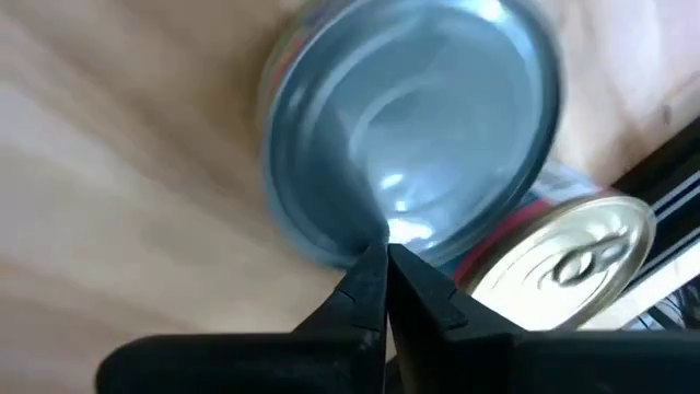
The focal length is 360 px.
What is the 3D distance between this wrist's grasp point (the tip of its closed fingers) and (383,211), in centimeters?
1.9

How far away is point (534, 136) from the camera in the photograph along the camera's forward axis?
13.1 centimetres

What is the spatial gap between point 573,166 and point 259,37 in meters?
0.153

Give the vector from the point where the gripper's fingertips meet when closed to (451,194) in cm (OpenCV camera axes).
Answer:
(2.4, -1.9, 2.0)

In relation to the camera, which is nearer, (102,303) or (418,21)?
(418,21)

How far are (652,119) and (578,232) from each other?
9.2 cm

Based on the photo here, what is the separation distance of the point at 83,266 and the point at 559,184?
174mm

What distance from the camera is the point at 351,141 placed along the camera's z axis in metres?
0.111

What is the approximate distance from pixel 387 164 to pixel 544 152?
0.210ft

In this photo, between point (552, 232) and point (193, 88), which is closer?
point (193, 88)

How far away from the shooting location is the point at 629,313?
0.892 feet

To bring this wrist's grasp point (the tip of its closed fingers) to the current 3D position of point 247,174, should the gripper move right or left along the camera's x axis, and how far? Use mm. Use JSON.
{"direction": "left", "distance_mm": 47}

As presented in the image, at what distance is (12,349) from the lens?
12.7cm

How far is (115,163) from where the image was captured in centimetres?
10.3

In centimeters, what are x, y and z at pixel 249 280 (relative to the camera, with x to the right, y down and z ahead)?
(-4.4, 3.4, 14.5)

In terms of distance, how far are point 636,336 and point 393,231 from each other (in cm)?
9.2

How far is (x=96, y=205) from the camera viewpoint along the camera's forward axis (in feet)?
0.353

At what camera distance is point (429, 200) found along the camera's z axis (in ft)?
0.418

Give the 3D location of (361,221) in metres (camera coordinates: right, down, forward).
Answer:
(0.002, 0.008, 0.121)

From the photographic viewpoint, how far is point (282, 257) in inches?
5.65

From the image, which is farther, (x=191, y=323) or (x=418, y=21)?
(x=191, y=323)

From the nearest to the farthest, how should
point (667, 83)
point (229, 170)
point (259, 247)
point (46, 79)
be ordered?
point (46, 79) < point (229, 170) < point (259, 247) < point (667, 83)

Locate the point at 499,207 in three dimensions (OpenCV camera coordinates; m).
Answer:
(0.054, 0.004, 0.134)

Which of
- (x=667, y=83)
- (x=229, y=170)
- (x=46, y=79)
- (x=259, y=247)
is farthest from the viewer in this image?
(x=667, y=83)

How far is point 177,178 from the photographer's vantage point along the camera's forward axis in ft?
0.366

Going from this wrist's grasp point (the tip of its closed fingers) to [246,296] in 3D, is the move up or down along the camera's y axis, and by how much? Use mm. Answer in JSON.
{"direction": "down", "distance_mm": 23}
